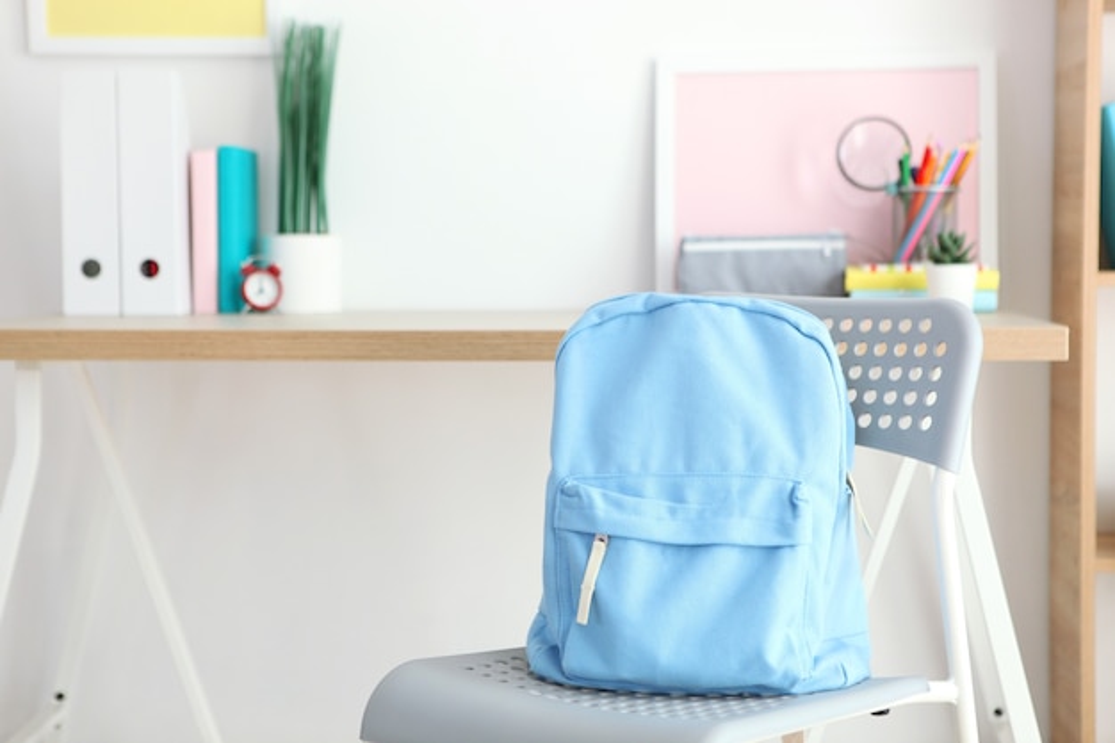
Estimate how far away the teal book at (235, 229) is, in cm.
230.7
